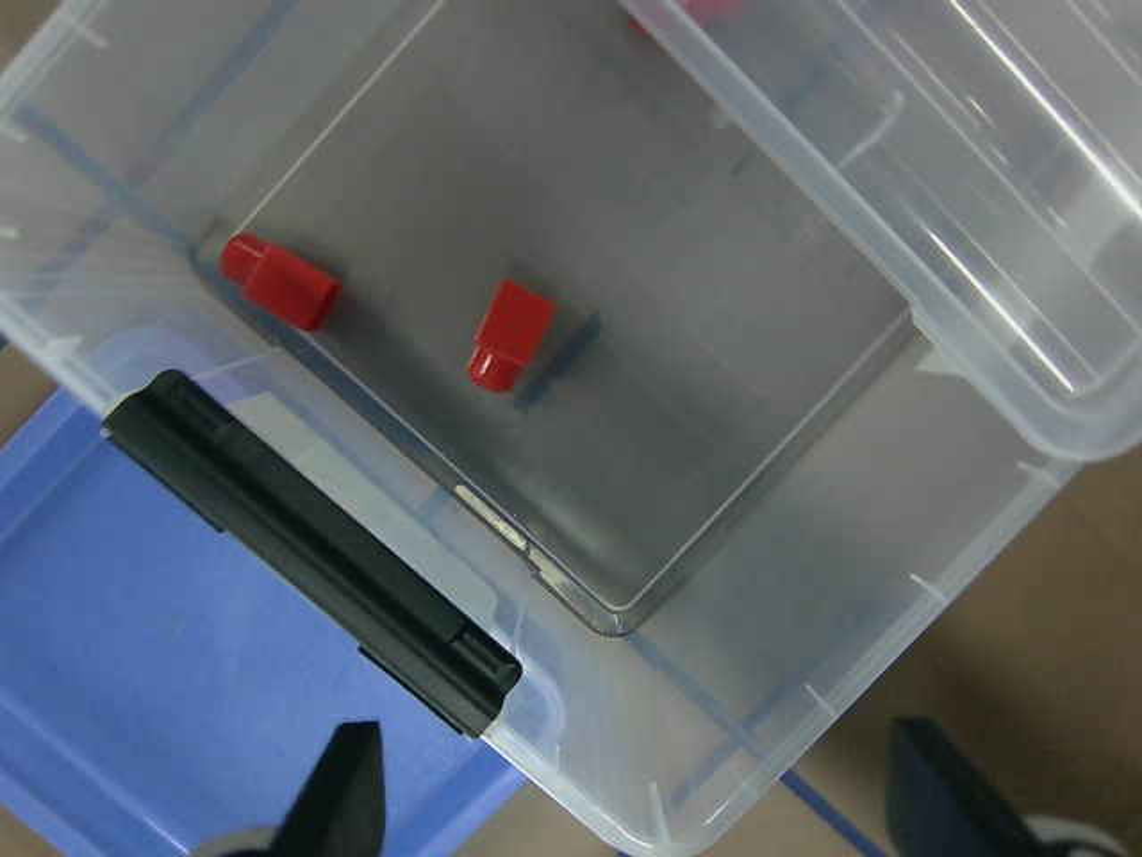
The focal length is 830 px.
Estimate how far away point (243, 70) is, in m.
0.44
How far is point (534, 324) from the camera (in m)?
0.43
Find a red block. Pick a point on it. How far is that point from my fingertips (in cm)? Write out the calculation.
Where the fingertips would meet: at (639, 728), depth: about 16.0 cm
Red block: at (275, 277), depth: about 42.2 cm
Ahead = object depth - fingertip depth = 42.2 - 16.0 = 26.2 cm
Right of the fingertips: about -16.7 cm
Down from the fingertips: about -13.5 cm
Distance = sqrt(ahead^2 + right^2 + down^2) = sqrt(26.2^2 + (-16.7)^2 + (-13.5)^2) = 33.9 cm
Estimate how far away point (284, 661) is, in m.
0.48
